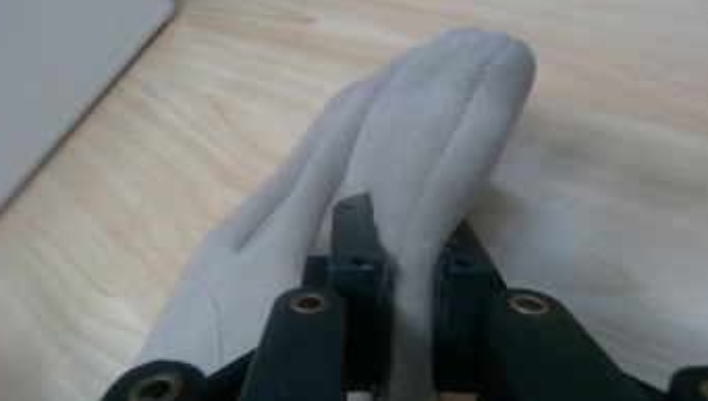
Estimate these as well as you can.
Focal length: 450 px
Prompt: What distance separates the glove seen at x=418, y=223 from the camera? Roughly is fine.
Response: roughly 3 inches

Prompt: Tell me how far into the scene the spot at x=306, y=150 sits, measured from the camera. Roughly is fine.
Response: roughly 7 inches

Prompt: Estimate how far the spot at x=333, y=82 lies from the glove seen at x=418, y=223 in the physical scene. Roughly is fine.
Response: roughly 5 inches

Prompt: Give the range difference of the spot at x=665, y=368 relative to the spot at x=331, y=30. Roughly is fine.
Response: roughly -4 inches

